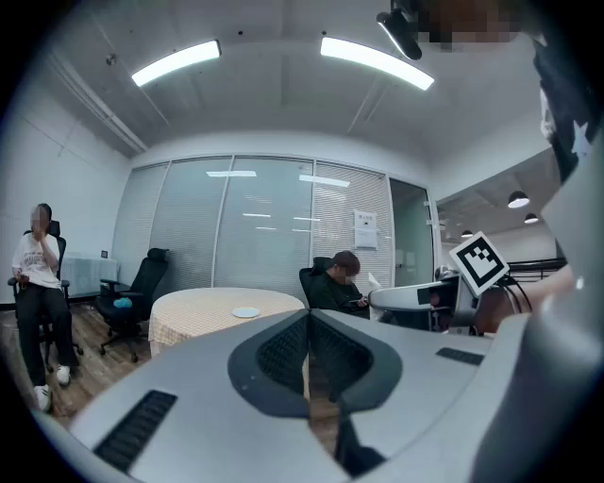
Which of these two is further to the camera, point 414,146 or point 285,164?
point 414,146

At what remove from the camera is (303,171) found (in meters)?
1.72

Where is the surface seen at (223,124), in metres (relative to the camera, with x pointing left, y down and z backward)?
(1.239, -1.797, -1.656)

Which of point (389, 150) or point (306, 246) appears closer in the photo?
point (306, 246)

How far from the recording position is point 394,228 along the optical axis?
5.744 feet

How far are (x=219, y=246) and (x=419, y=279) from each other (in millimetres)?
2826

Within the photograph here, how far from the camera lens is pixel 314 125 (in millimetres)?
1831

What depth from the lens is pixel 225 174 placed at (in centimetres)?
158.3

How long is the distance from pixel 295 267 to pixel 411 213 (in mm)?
2026

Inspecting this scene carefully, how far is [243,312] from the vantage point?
0.70 m

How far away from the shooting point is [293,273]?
153.2cm

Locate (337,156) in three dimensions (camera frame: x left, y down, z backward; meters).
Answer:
(-0.475, -1.195, -1.816)

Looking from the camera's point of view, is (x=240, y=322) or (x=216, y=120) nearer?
(x=240, y=322)

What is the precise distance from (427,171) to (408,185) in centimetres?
75.9

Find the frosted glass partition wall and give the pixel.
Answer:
[255,225]

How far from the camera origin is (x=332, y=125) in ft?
6.13

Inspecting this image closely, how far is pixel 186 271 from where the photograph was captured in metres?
1.37

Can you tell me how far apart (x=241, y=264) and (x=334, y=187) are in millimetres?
1460
